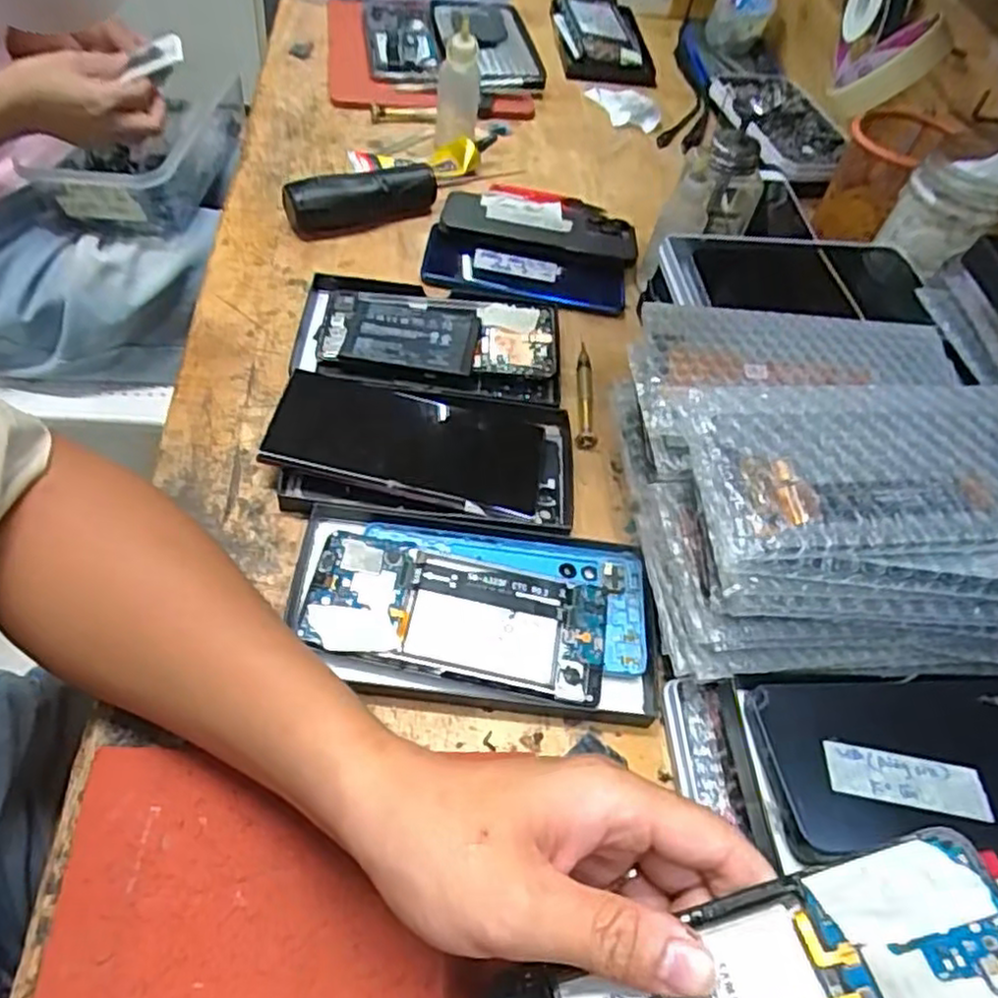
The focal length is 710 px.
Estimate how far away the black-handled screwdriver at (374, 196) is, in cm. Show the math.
Edge pixels: (283, 209), (446, 181)
True span parallel to the image plane ≈ 13.5 cm
Span in pixels = sqrt((446 - 283)^2 + (209 - 181)^2) = 165 px
Distance = focal length * true span / span in pixels = 710 * 13.5 / 165 = 58.1 cm
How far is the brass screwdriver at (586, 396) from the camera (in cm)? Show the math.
Edge pixels: (586, 346), (585, 451)
True span parallel to the image plane ≈ 7.2 cm
Span in pixels = sqrt((586 - 585)^2 + (451 - 346)^2) = 105 px
Distance = focal length * true span / span in pixels = 710 * 7.2 / 105 = 48.7 cm
